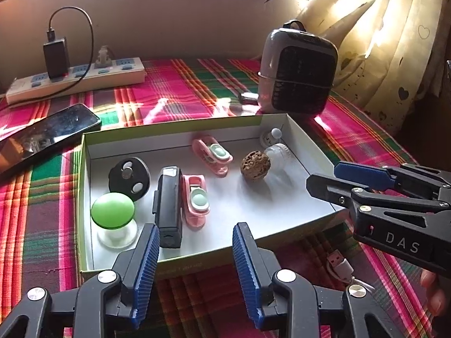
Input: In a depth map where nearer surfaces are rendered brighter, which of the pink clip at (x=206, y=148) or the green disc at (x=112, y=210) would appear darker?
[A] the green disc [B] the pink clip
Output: [B]
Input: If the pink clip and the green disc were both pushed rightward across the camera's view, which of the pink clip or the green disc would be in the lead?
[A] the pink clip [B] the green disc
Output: [A]
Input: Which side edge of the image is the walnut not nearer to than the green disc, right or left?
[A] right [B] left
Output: [B]
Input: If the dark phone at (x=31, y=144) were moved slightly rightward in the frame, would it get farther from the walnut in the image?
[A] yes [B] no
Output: [B]
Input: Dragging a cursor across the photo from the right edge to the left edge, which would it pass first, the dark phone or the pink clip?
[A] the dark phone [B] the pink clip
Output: [B]
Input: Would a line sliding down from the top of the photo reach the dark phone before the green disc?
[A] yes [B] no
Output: [A]
